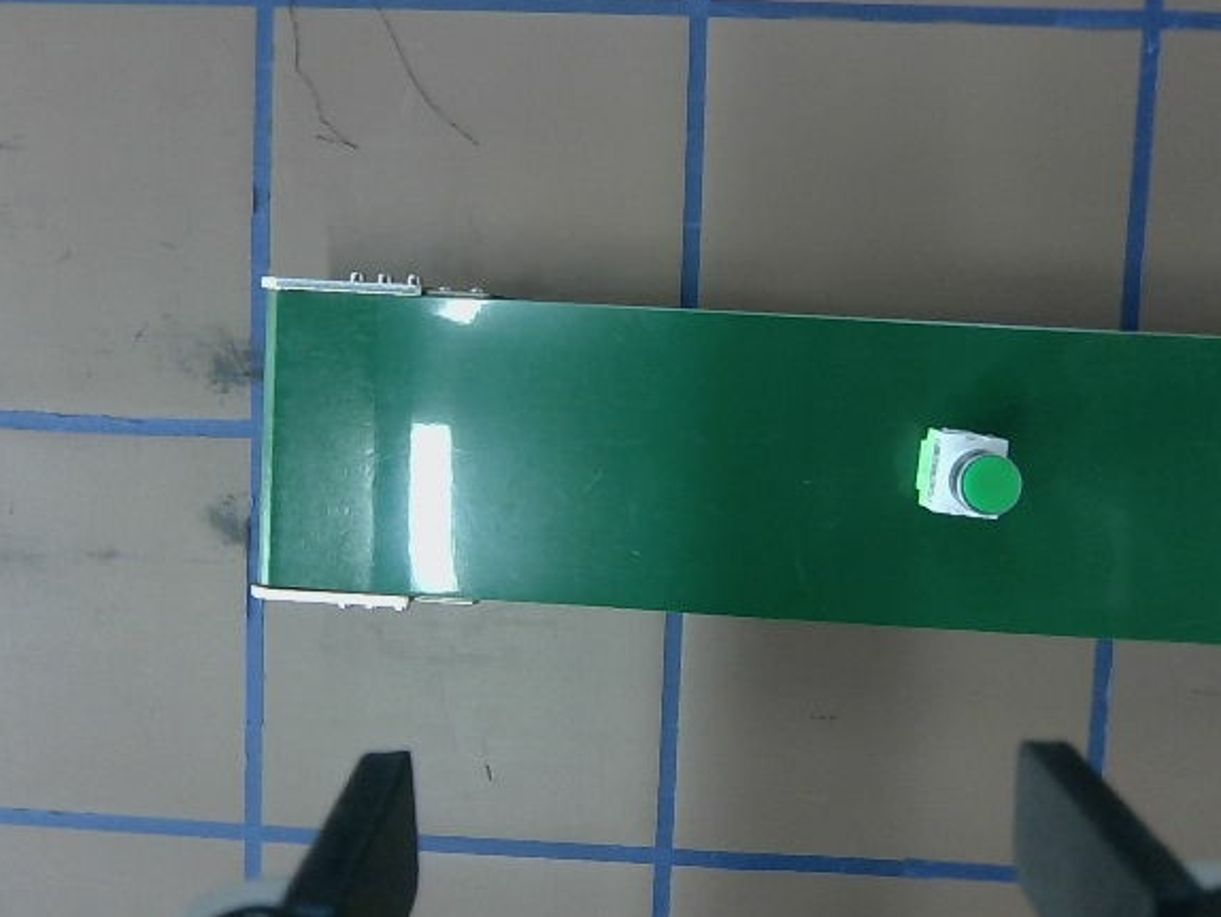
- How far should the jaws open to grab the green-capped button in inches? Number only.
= 1.0
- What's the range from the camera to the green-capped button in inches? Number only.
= 16.6
